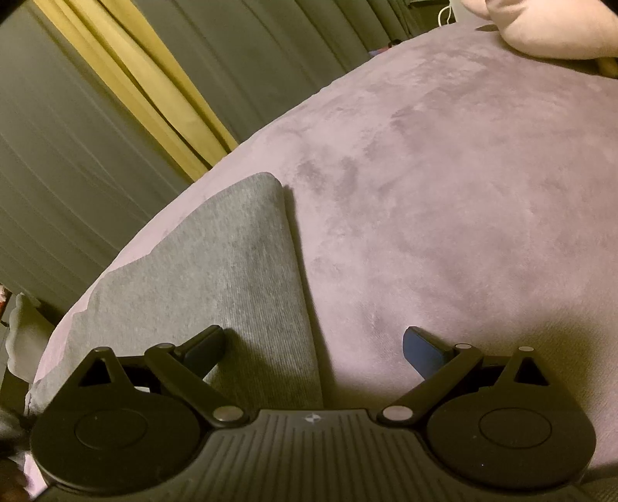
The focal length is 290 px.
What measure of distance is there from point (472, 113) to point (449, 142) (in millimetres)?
54

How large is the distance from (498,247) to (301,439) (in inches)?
6.40

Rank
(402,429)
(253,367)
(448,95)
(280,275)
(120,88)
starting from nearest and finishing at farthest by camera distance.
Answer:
(402,429) < (253,367) < (280,275) < (448,95) < (120,88)

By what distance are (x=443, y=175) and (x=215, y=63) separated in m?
1.10

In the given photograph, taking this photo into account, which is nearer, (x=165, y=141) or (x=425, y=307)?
(x=425, y=307)

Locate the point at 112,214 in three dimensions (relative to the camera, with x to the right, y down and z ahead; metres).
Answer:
(-0.930, -0.228, 1.069)

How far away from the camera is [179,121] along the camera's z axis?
0.96m

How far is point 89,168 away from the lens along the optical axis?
2.991 ft

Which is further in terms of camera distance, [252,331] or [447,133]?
[447,133]

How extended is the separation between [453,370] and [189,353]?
0.308 ft

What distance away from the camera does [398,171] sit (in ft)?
0.78

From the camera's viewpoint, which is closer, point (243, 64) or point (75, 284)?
point (243, 64)

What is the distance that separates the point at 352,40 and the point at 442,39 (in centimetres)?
78.9

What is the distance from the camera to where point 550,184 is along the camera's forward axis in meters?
0.15

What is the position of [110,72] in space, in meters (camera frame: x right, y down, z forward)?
(-0.800, -0.753, 0.716)

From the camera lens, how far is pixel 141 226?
1.16 meters

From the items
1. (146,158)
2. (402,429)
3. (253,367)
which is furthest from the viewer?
(146,158)

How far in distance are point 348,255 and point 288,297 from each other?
6.6 cm

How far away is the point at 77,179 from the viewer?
91.0 cm

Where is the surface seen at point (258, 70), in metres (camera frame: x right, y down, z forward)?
(-0.222, -0.775, 0.939)

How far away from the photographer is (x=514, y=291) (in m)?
0.13

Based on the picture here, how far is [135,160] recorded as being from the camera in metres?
0.98

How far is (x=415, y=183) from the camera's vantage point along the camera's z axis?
21.9cm
